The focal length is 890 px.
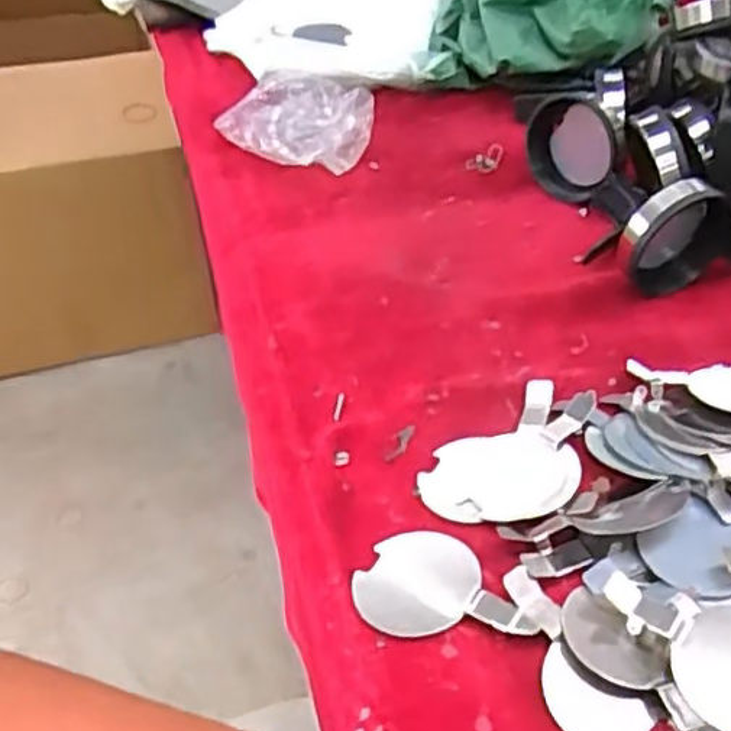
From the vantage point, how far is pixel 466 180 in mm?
630

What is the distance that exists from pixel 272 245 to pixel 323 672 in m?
0.300

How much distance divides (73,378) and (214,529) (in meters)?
0.420

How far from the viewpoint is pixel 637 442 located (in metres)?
0.414

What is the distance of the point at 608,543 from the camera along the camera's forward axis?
14.53 inches

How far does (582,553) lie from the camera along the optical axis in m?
0.370

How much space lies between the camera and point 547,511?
15.17 inches

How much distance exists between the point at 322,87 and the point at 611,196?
21.9cm

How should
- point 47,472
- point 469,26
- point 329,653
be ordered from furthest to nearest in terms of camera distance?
point 47,472 > point 469,26 > point 329,653

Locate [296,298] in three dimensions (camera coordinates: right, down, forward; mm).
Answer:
(-39, -38, 523)

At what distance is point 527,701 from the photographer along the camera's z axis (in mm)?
327

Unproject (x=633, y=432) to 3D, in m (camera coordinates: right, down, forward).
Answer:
(0.131, 0.032, 0.422)

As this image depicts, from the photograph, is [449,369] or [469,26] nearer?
[449,369]

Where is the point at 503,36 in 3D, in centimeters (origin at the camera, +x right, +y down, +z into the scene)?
(10.5, -24.9, 68.4)

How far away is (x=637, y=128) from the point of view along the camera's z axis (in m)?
0.555

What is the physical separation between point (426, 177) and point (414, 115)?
86 millimetres

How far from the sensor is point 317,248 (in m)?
0.565

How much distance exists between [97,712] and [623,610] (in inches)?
7.77

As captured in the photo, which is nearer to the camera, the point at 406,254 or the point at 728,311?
the point at 728,311

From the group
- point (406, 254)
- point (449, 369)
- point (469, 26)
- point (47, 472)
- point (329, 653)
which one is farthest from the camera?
point (47, 472)

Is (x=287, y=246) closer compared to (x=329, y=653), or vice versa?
(x=329, y=653)

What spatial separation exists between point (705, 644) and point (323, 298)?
288 millimetres

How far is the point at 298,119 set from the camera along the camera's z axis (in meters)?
0.633
